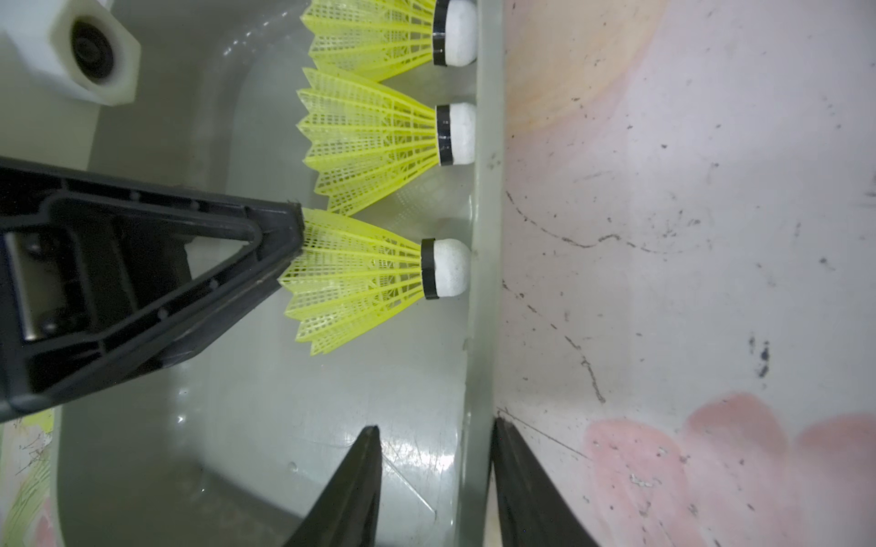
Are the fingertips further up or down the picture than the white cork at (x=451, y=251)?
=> In the picture, the fingertips appear further down.
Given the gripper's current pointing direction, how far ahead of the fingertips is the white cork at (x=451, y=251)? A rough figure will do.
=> Close to 2 in.
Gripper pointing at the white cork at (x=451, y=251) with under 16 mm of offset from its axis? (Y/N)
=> N
